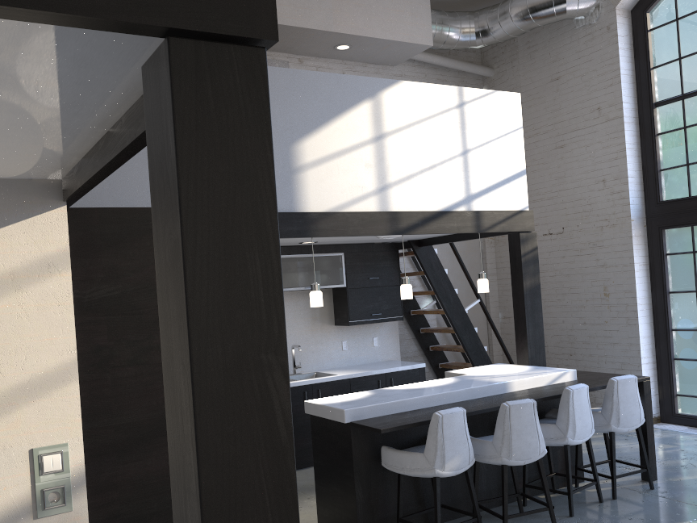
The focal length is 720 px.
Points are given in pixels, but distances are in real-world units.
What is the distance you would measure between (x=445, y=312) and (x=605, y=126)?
9.34 ft

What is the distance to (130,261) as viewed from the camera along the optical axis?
293 centimetres

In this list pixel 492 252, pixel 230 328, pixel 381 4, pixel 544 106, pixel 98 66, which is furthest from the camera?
pixel 492 252

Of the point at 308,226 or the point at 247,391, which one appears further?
the point at 308,226

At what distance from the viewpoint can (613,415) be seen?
551 cm

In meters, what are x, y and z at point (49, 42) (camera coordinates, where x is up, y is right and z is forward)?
(0.40, -0.54, 1.33)

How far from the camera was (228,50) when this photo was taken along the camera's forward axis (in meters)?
1.13

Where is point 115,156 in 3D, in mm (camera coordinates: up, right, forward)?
(285, -636, 1981)

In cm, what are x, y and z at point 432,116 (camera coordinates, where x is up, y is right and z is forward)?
(124, 73, 617)

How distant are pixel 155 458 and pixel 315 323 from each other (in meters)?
5.18

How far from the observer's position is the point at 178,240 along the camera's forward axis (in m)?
1.09

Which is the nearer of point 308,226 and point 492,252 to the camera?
point 308,226

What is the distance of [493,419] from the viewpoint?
556 cm

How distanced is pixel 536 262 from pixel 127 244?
4.59 m

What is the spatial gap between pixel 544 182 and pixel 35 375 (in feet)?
24.9

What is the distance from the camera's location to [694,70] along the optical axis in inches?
301

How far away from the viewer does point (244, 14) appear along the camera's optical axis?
113cm

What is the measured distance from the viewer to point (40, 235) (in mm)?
2695

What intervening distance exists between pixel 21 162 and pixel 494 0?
829 cm

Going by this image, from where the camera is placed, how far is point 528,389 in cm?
573

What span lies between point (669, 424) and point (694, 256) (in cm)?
192

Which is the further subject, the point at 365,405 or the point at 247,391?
the point at 365,405

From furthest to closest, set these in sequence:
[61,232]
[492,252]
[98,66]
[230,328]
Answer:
[492,252] > [61,232] > [98,66] > [230,328]
